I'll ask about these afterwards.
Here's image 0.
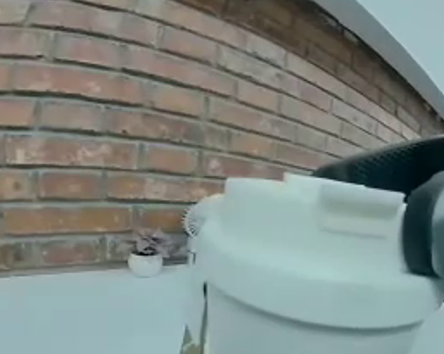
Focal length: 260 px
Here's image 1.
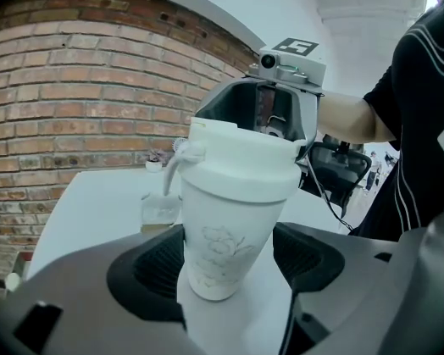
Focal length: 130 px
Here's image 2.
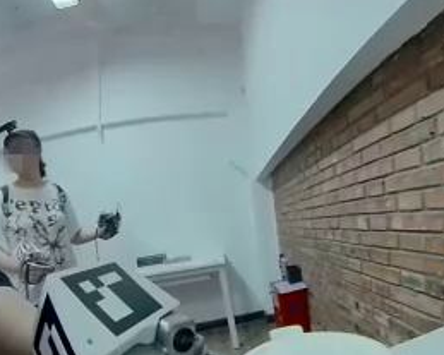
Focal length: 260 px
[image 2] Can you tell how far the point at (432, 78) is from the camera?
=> Approx. 49.2 centimeters.
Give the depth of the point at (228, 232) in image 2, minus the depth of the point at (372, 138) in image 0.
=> 169.3 centimeters.
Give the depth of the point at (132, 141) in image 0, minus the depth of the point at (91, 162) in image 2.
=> -213.3 centimeters.
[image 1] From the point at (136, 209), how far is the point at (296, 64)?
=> Approx. 38.8 centimeters.
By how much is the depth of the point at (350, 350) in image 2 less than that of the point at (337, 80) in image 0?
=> 65.6 centimeters.
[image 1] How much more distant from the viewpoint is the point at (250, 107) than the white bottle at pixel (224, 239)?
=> Approx. 7.2 centimeters.
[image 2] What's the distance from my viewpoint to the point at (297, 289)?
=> Approx. 154.3 centimeters.
